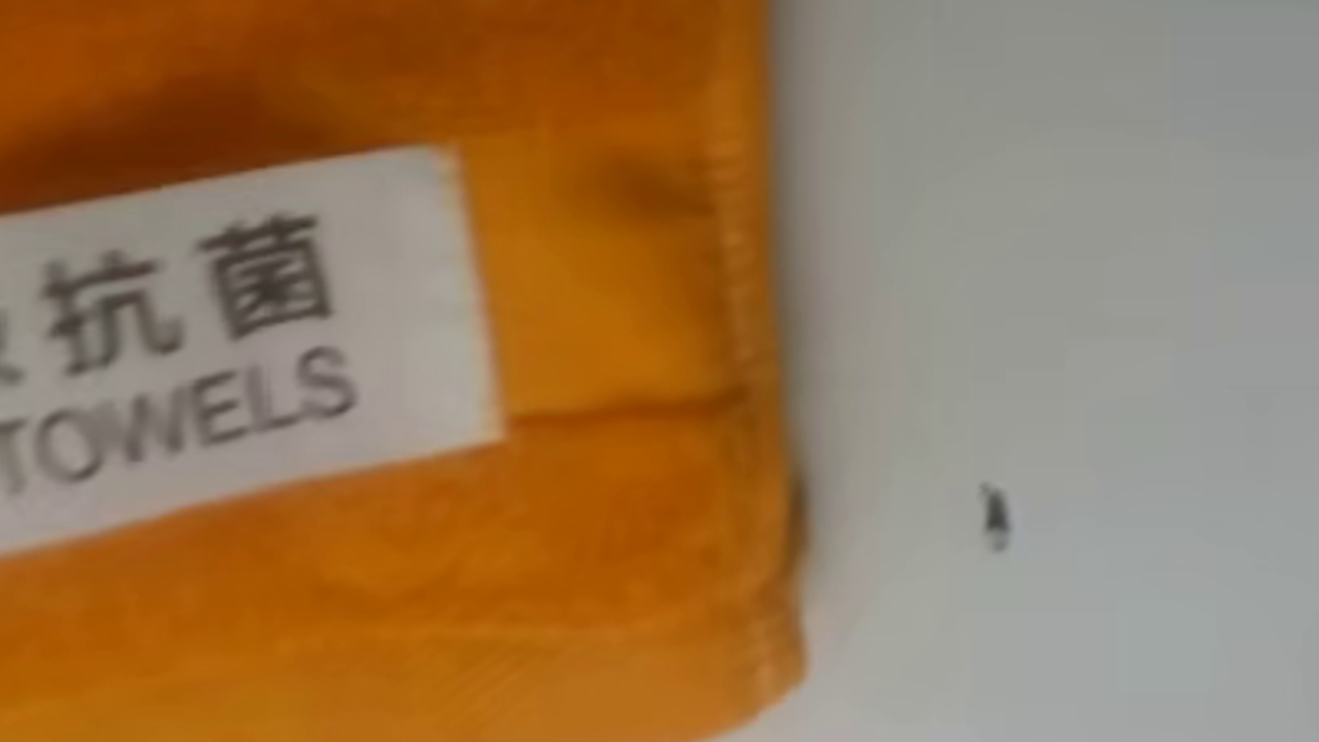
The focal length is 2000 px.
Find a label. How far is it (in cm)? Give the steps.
Location: (74, 351)
Edge pixels: (76, 203), (125, 523)
Apparent span = sqrt((125 - 76)**2 + (523 - 203)**2) = 324 px
Real span ~ 3.0 cm
Distance from the camera = focal length * real span / apparent span = 2000 * 3.0 / 324 = 18.5 cm
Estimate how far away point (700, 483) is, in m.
0.190
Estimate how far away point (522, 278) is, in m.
0.184
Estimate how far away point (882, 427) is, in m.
0.200
